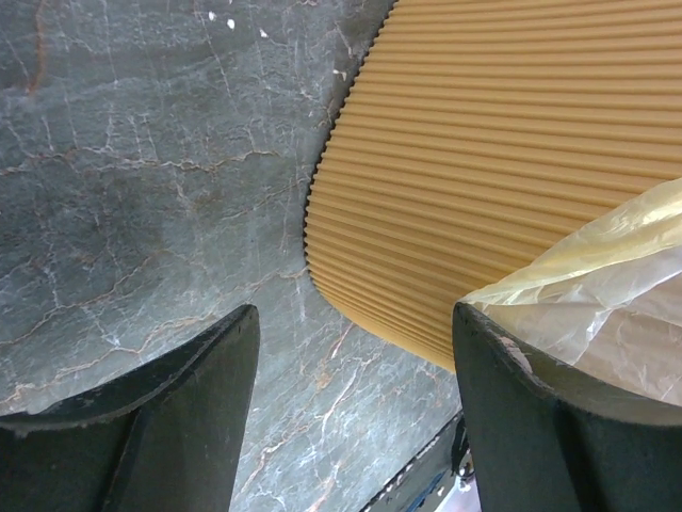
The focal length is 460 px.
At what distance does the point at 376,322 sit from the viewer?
0.614 ft

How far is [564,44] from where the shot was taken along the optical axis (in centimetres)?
14.4

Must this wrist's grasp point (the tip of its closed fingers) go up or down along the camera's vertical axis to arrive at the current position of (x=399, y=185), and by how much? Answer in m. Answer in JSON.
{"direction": "up", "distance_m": 0.045}

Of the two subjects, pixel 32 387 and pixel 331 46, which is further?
pixel 331 46

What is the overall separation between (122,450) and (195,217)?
9.9 cm

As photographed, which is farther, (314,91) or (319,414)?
(319,414)

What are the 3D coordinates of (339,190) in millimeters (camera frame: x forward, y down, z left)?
(182, -26, 0)

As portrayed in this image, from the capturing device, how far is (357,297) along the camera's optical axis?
18.7 cm

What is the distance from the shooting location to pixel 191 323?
0.16 meters

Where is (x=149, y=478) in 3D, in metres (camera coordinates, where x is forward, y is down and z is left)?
(0.072, 0.035, 0.030)

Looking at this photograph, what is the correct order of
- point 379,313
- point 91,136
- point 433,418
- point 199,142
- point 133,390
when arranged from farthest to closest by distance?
point 433,418
point 379,313
point 199,142
point 91,136
point 133,390

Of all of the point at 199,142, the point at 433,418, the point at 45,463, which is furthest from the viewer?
the point at 433,418

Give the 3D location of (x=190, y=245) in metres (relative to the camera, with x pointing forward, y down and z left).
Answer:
(0.155, -0.003, 0.050)

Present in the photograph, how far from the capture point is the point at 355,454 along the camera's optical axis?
0.30 m

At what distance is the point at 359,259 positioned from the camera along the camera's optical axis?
17.8 centimetres

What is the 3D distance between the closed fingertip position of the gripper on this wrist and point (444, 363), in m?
0.04

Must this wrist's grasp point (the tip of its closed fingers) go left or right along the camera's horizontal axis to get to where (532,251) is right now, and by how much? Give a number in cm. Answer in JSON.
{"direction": "right", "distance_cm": 5.2}

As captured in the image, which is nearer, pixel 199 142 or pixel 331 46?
pixel 199 142

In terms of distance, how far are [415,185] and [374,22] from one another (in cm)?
8.6

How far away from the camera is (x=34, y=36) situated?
0.346 ft

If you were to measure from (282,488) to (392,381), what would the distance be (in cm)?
10.8

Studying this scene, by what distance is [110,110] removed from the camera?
123mm

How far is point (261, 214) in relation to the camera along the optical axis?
0.18 metres

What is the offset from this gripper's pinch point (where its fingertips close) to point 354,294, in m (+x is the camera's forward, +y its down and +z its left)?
(0.039, -0.003, -0.001)

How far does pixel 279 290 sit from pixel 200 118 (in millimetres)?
80

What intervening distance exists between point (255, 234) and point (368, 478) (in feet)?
0.77

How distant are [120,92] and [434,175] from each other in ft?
0.32
